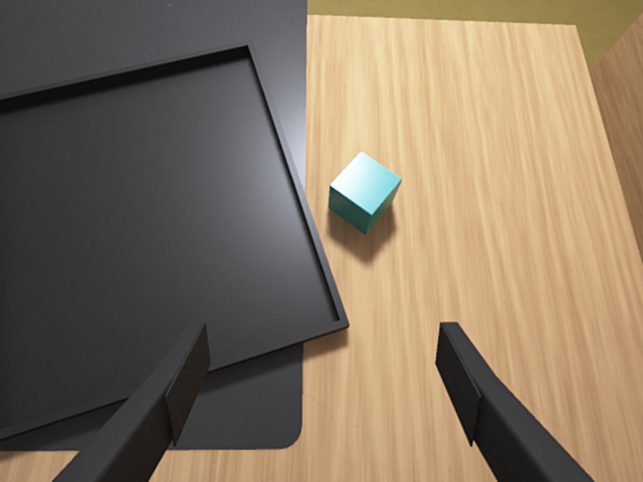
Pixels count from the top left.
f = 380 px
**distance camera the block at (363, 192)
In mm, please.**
about 308 mm

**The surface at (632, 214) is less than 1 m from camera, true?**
yes

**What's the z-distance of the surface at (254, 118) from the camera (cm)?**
about 37.9 cm

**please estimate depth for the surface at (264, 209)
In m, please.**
about 0.344 m

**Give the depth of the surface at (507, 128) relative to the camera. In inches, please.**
about 15.1 in

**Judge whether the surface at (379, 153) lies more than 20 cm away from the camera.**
yes

